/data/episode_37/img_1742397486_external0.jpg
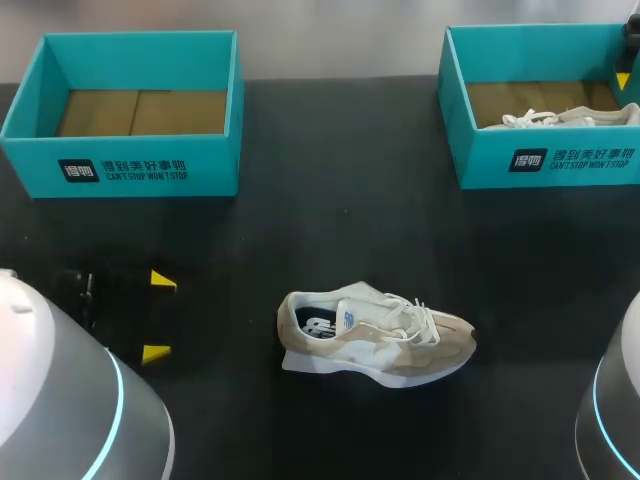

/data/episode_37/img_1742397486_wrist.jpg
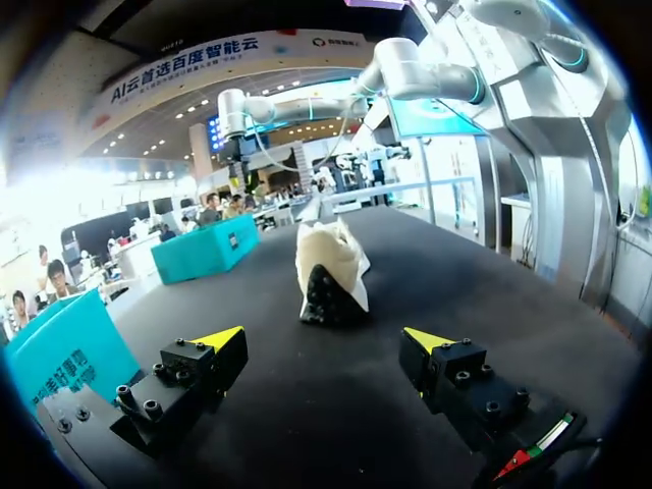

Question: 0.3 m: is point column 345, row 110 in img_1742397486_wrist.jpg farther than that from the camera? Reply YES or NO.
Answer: YES

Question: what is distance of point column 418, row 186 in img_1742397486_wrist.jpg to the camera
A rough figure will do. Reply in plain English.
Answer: Point column 418, row 186 in img_1742397486_wrist.jpg sits 2.03 m from the camera.

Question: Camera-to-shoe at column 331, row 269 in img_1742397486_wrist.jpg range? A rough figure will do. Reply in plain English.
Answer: The photo places the shoe at column 331, row 269 in img_1742397486_wrist.jpg at a depth of 0.25 m.

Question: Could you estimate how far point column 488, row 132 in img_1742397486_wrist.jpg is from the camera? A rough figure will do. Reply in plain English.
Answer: Point column 488, row 132 in img_1742397486_wrist.jpg sits 0.45 m from the camera.

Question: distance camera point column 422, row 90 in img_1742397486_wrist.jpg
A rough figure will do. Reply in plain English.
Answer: The distance between the lens and point column 422, row 90 in img_1742397486_wrist.jpg is 0.39 m.

